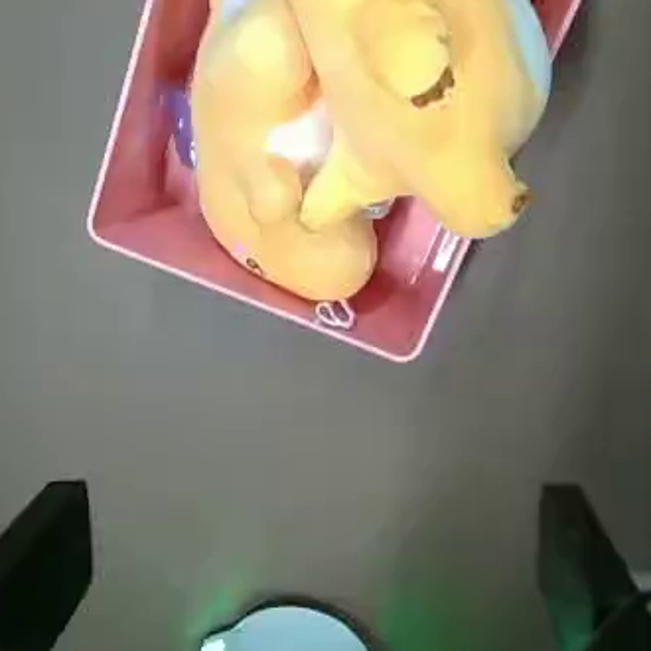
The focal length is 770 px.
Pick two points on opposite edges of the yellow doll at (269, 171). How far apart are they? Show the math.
Real span ~ 19.4 cm
Edge pixels: (210, 15), (317, 299)
Span in pixels = sqrt((317 - 210)**2 + (299 - 15)**2) = 303 px
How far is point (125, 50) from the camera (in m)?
0.57
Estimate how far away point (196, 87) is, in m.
0.47
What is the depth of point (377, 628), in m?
0.71
